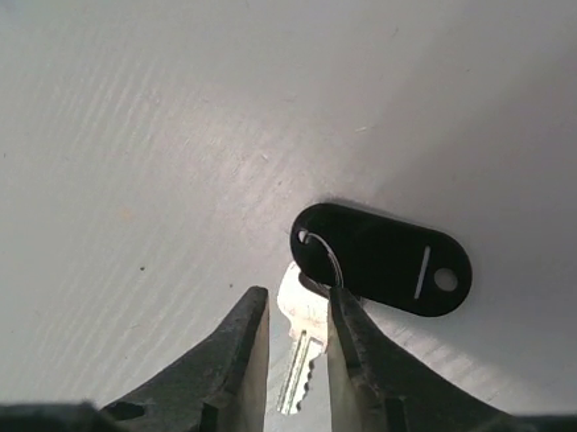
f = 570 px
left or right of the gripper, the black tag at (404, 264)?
Right
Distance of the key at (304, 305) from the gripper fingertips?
1.0 cm
